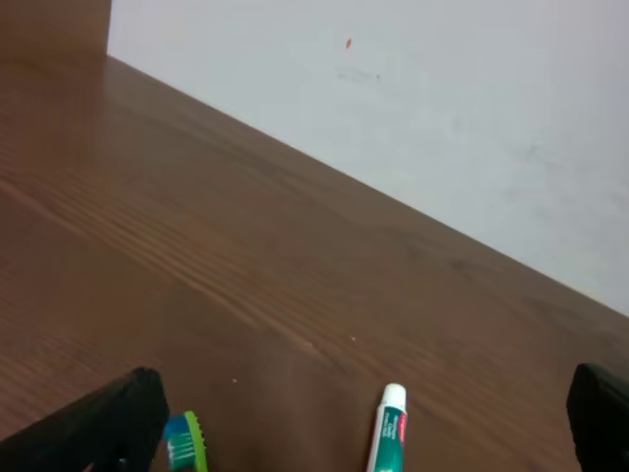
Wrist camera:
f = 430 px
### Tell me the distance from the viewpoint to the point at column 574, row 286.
58.3 centimetres

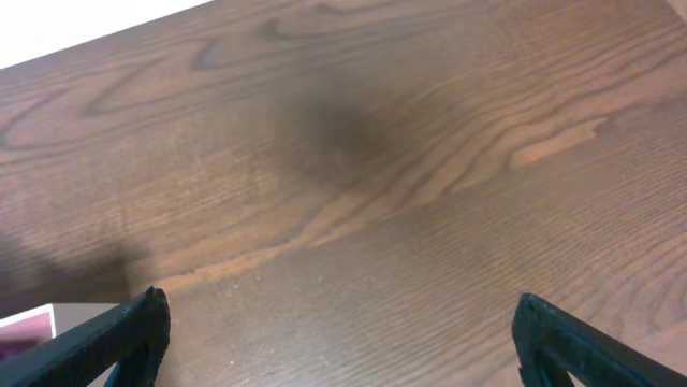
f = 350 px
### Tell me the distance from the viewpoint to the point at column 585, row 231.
33.2 centimetres

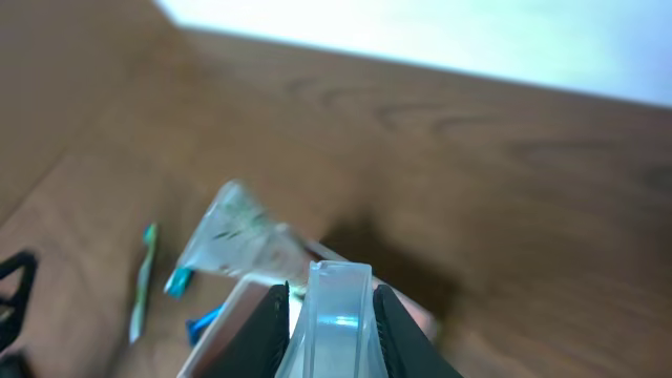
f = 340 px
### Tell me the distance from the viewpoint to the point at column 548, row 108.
43.1 centimetres

